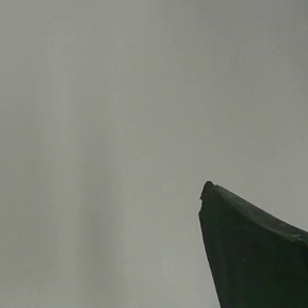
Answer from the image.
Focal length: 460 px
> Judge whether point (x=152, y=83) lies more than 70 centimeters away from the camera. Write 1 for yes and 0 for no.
0
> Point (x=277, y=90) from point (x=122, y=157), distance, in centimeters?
19.3 centimeters
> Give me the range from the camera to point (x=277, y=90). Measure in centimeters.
47.0 centimeters
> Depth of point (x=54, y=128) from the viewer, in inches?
13.0 inches
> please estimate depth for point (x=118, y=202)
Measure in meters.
0.344 meters
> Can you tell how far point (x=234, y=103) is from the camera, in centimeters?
43.4 centimeters
